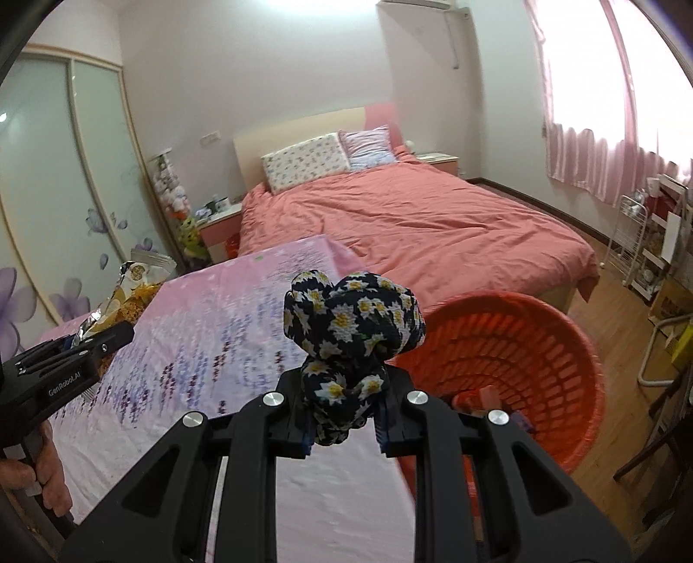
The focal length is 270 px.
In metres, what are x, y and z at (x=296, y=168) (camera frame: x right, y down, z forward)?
(-0.392, -0.893, 1.947)

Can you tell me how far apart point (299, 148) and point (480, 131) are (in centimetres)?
208.6

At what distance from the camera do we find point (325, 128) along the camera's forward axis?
6.608 feet

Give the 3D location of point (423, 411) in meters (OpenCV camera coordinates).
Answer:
(0.023, 0.038, 0.070)

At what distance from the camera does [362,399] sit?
0.081m

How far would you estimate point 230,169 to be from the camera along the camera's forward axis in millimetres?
2038

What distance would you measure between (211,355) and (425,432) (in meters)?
0.333

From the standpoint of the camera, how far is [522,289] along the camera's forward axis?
0.696m

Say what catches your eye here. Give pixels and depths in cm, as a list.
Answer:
- orange basket (542, 329): 29.0 cm
- coral bed (412, 225): 110.8 cm
- bunched dark daisy-print cloth (353, 321): 9.2 cm

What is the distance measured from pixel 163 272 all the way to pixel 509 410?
1.756 ft

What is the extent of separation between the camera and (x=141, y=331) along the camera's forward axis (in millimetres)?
389

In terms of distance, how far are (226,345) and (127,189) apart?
2.052 meters

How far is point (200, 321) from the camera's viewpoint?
0.385m

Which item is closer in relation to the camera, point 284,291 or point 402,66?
point 284,291

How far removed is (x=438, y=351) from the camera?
37.5 cm

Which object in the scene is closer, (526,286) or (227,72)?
(526,286)

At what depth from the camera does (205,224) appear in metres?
1.892

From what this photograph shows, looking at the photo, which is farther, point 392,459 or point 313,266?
point 313,266
